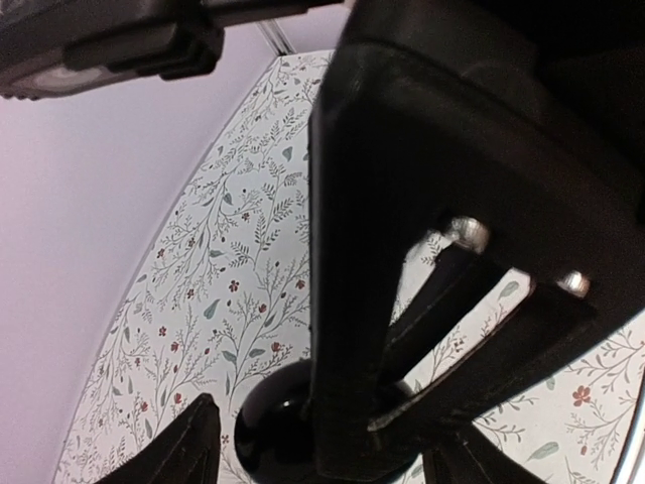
1. Give me the range from the camera to the surface at (x=29, y=356).
0.418 m
2. In three-dimensional space, how far apart are the surface at (x=188, y=465) and the surface at (x=29, y=356)?
0.597 m
3. How far would I have to move to get from the surface at (x=213, y=343) to the surface at (x=170, y=118) in a straight line?
0.415 m
4. At what distance from the camera does the surface at (x=155, y=196) appear?
0.585 m
5. Is the surface at (x=188, y=465) more distant from the camera than 0.1 m? True or false?
false
6. is the surface at (x=170, y=118) closer than 0.4 m to the camera
True or false?
false
7. How far does the camera sit from the surface at (x=430, y=160)?
0.031 m
